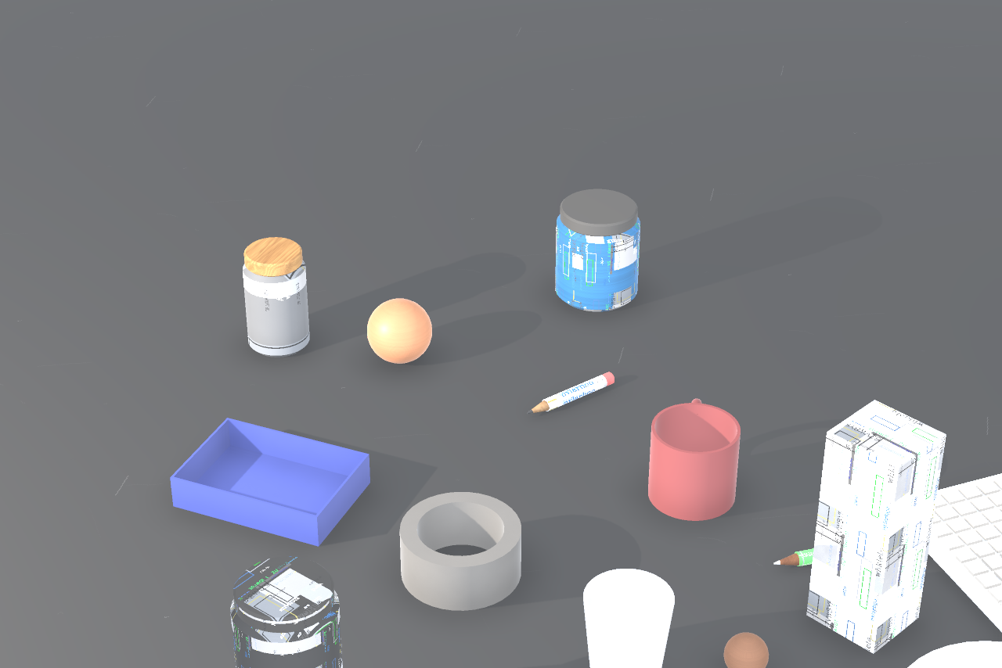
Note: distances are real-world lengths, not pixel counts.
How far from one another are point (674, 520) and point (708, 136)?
0.792 metres

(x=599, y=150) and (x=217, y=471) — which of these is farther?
(x=599, y=150)

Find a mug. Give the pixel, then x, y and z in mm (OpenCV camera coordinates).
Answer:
[692, 472], at (172, 125, 1749)

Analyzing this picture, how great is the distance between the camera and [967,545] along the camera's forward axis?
5.660 ft

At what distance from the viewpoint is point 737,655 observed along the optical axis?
5.185 ft

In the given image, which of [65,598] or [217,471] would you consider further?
[217,471]

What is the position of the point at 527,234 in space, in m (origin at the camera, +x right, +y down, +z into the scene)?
(0.030, -0.114, 2.229)

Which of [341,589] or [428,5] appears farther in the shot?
[428,5]

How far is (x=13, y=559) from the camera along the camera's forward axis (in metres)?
1.728

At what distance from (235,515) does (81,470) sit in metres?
0.176

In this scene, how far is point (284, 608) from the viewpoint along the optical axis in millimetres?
1451

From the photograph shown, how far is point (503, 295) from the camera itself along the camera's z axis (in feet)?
6.938

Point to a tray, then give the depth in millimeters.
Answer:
(271, 481), 1822 millimeters

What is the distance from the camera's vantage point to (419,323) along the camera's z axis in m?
1.966

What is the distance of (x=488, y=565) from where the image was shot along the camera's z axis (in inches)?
65.04

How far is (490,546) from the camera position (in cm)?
173.6

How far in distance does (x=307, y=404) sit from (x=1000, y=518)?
67.5cm

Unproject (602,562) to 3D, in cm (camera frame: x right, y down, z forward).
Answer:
(9.0, 20.3, 172.7)

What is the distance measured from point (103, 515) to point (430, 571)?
13.05 inches
